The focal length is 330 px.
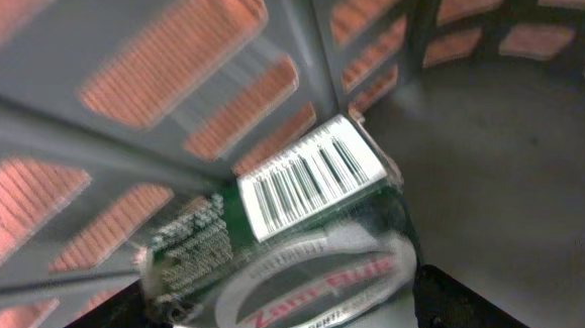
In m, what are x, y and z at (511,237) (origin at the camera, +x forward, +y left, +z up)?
(0.115, -0.078, -0.026)

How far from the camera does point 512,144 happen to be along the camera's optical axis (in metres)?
0.12

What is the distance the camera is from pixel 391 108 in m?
0.12

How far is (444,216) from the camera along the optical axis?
12.0 cm

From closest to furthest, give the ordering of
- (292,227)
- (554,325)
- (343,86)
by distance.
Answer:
(292,227) < (343,86) < (554,325)

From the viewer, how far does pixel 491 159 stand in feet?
0.39

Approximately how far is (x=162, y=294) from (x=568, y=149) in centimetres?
13.5

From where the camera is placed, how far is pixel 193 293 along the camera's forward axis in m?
0.06

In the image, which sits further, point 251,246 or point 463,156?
point 463,156

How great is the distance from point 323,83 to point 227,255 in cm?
4.2

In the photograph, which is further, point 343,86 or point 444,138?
point 444,138

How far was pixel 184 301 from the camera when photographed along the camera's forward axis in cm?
6.5

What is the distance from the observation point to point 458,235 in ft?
0.39

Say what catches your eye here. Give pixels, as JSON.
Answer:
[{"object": "green packet", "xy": [301, 241]}]

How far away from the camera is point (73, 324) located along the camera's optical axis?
2.45 inches

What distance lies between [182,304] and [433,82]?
4.18 inches

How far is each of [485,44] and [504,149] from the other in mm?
39

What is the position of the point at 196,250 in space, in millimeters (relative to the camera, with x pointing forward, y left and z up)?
(66, 19, -18)
